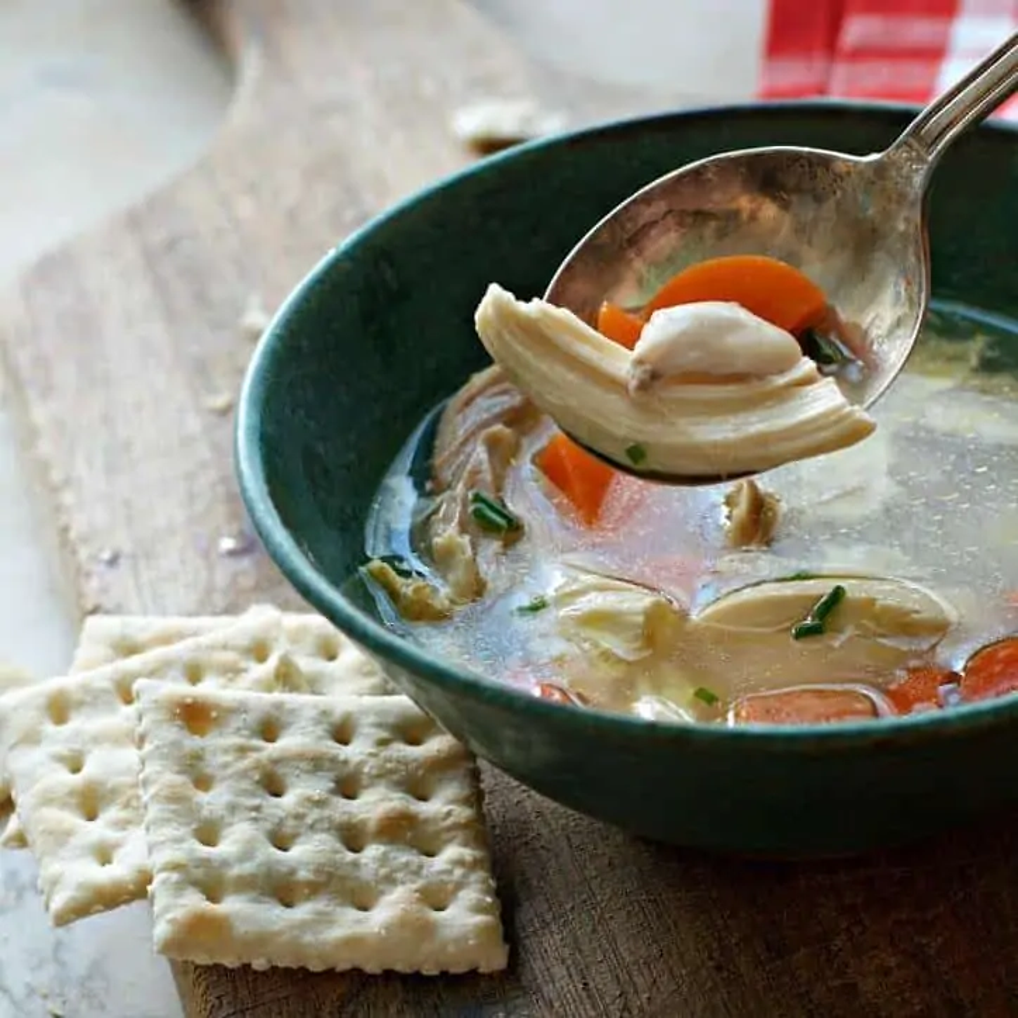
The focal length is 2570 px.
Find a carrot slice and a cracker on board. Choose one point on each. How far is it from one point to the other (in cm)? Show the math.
Carrot slice: pixel (748, 290), depth ~ 38.9 cm
Cracker on board: pixel (314, 834), depth ~ 35.8 cm
Gap in the image plane ~ 10.1 cm
Depth gap = 38.9 - 35.8 = 3.1 cm
Distance = sqrt(gap in the image plane**2 + depth gap**2) = sqrt(10.1**2 + 3.1**2) = 10.6 cm
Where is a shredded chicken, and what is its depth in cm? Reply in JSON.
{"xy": [473, 471], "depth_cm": 39.9}
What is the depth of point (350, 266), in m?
0.398
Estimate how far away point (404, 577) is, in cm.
38.5
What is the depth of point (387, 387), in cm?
41.0
